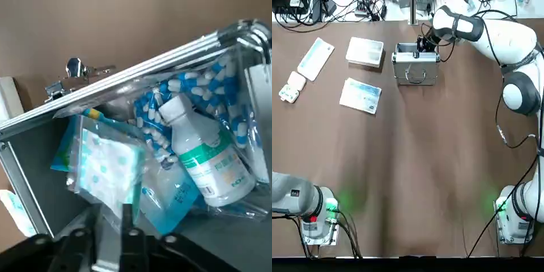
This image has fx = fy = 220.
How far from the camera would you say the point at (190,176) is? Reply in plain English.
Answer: In camera coordinates, the point at (190,176) has a depth of 19.9 cm.
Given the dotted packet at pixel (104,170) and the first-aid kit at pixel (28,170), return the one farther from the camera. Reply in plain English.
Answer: When the dotted packet at pixel (104,170) and the first-aid kit at pixel (28,170) are compared by camera distance, the farther is the first-aid kit.
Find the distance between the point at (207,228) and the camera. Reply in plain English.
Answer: From the lens, the point at (207,228) is about 20.6 cm away.
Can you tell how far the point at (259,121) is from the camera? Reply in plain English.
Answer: The z-distance from the camera to the point at (259,121) is 9.9 cm.
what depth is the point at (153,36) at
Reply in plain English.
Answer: Looking through the camera, the point at (153,36) is about 22.4 cm away.
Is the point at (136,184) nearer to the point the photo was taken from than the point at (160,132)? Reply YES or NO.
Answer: YES.
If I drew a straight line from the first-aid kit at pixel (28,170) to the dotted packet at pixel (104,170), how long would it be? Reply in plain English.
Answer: The real-world distance between the first-aid kit at pixel (28,170) and the dotted packet at pixel (104,170) is approximately 10.3 cm.
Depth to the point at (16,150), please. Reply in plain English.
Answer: The point at (16,150) is at a depth of 23.2 cm.
